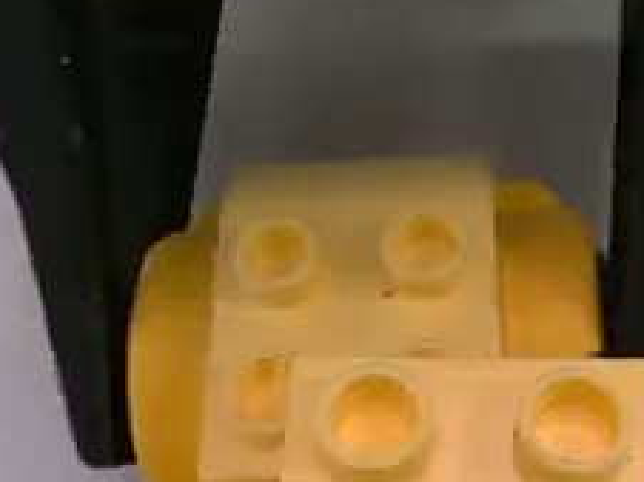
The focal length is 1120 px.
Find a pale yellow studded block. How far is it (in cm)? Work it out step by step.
Position in the image: (351, 255)
Edge pixels: (212, 322), (500, 322)
Apparent size = 500 − 212 = 288 px
Physical size ≈ 3.1 cm
Distance from the camera = focal length × physical size / apparent size = 1120 × 3.1 / 288 = 12.1 cm
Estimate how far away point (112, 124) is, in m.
0.126
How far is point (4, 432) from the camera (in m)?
0.158
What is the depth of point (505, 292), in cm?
12.1
